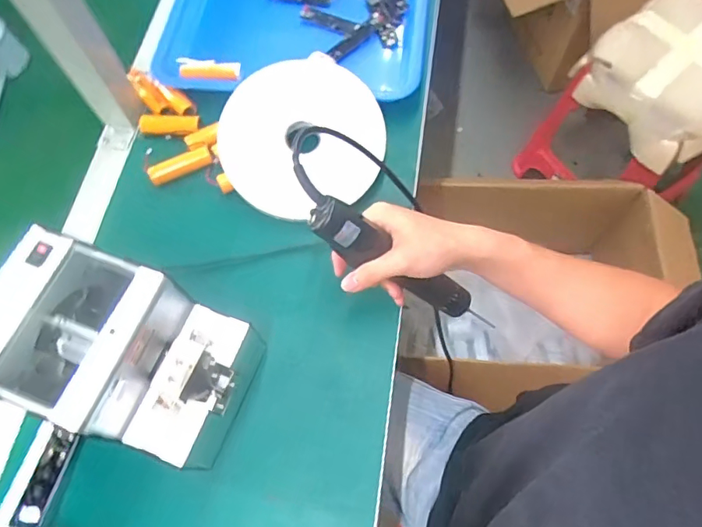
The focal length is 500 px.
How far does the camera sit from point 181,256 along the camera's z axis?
0.537 m

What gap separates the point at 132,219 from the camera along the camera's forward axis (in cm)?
56.0

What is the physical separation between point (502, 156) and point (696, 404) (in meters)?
1.507

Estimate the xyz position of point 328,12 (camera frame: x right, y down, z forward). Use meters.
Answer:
(-0.030, -0.336, 0.667)

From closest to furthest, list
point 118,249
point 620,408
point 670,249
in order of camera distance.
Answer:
1. point 620,408
2. point 118,249
3. point 670,249

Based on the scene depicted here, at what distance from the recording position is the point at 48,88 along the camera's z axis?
2.284 feet

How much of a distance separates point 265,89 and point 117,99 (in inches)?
6.87

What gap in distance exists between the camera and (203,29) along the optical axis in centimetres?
67.0

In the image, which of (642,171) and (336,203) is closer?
(336,203)

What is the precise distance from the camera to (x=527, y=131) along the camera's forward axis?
1.609m

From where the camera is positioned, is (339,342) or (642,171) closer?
(339,342)

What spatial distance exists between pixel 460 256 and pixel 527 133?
51.53 inches

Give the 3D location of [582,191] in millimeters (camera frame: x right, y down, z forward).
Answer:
(466, -145, 1007)

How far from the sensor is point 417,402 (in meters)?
0.644

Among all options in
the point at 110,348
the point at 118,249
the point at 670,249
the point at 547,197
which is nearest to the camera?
the point at 110,348

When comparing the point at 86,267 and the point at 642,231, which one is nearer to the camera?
the point at 86,267

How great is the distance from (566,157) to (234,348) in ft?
4.207

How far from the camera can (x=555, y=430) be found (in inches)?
14.50

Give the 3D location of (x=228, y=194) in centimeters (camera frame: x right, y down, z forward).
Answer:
(-13.6, -7.7, 55.5)

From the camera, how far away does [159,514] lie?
0.450m

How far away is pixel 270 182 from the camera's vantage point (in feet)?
1.793

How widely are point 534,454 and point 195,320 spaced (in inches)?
11.53

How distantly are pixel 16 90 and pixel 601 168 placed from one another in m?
1.390
